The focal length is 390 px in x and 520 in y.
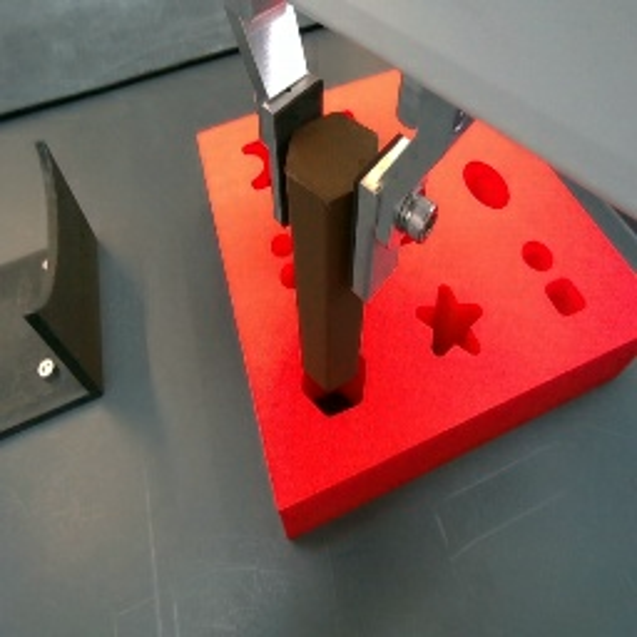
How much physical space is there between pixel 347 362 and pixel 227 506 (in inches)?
4.04

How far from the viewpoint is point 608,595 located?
20.0 centimetres

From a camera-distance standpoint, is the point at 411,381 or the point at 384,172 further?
the point at 411,381

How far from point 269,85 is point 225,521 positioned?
17.9 centimetres

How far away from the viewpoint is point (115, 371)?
10.63 inches

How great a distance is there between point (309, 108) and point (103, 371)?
21.4 cm

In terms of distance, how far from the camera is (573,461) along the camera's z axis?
230 mm

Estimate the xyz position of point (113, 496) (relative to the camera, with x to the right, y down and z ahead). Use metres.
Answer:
(-0.120, 0.081, 0.233)

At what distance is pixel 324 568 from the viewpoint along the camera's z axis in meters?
0.211

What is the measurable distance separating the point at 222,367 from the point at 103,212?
0.560 ft

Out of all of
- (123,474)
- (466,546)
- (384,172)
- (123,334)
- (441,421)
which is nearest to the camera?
(384,172)

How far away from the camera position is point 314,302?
15.7 cm

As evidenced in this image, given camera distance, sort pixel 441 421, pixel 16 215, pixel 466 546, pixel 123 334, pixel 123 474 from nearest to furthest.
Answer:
pixel 441 421
pixel 466 546
pixel 123 474
pixel 123 334
pixel 16 215

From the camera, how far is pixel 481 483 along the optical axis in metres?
0.227

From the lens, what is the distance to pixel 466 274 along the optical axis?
23.2 cm

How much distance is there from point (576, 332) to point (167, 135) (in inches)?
14.30

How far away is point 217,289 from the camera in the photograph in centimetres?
29.7

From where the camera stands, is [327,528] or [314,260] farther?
[327,528]

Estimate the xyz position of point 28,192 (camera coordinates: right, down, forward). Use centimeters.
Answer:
(-26.1, -8.7, 35.5)

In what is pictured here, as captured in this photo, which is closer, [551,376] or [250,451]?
[551,376]

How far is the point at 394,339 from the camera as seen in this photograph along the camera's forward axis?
0.703 feet

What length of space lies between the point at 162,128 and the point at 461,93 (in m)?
0.381

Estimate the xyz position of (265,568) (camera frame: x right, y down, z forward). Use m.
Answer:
(-0.025, 0.103, 0.212)
